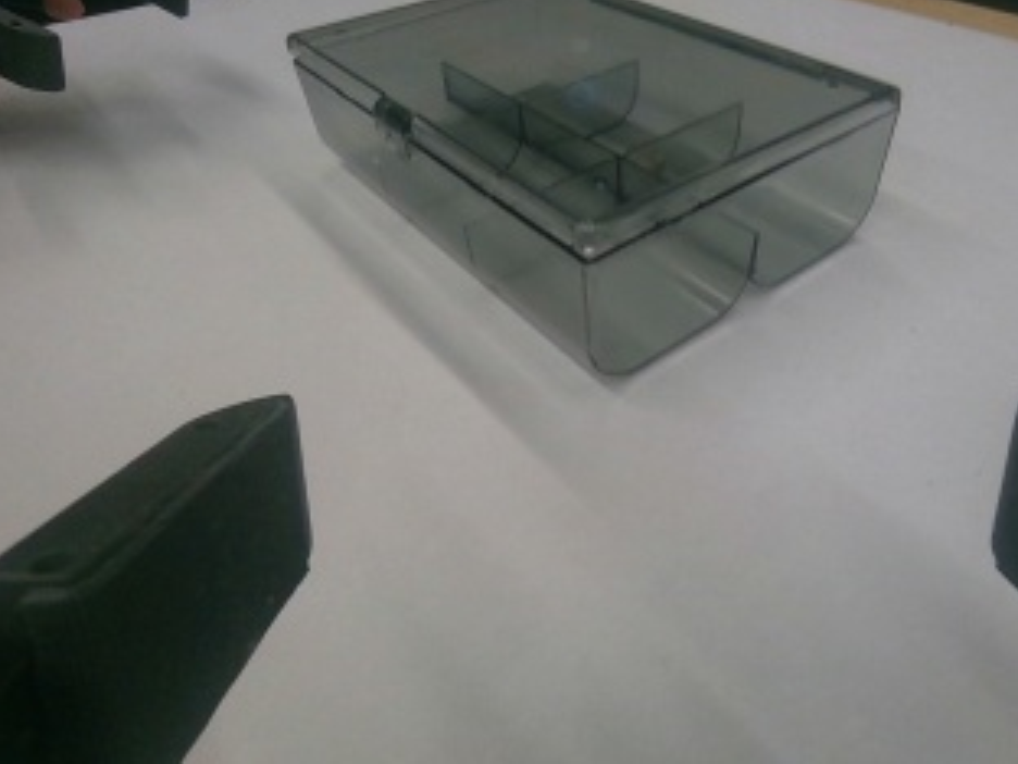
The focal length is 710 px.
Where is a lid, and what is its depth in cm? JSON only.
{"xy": [605, 109], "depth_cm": 30.0}
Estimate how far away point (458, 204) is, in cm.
20.7
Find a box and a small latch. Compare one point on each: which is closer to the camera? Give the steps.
Box: pixel (634, 158), depth ≈ 23.9 cm
Small latch: pixel (393, 119), depth ≈ 21.3 cm
Depths: 21.3 < 23.9
Closer to the camera: small latch
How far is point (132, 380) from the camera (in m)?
0.209
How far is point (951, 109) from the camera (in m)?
0.308
